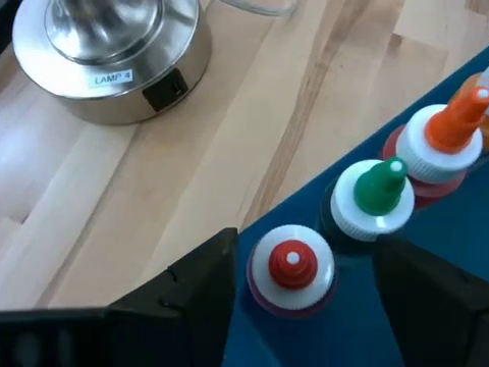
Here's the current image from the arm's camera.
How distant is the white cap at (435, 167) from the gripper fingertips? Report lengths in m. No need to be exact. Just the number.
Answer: 0.05
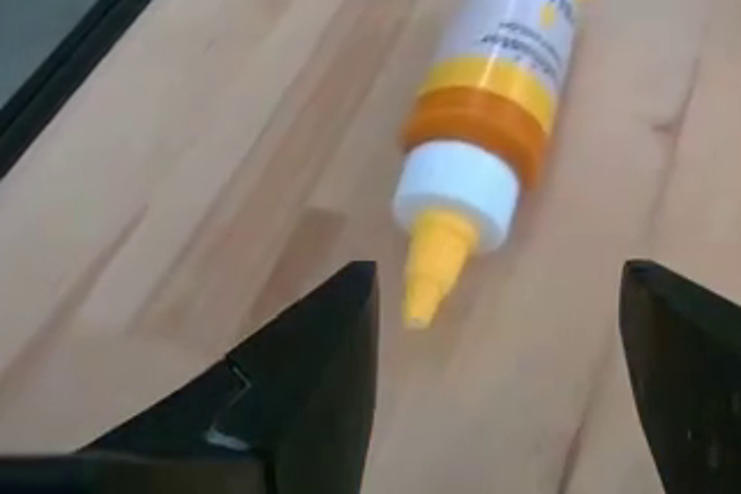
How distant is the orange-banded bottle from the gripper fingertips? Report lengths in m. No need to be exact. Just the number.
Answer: 0.07
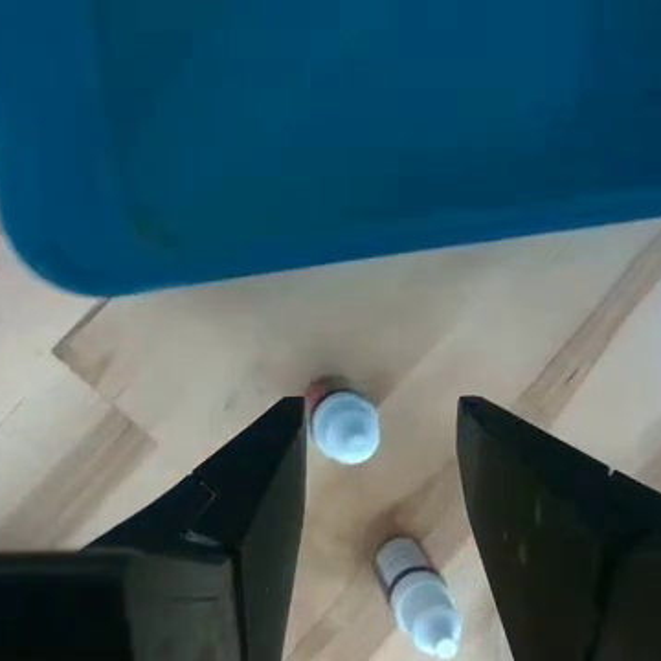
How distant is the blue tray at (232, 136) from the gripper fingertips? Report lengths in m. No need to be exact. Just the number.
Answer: 0.11
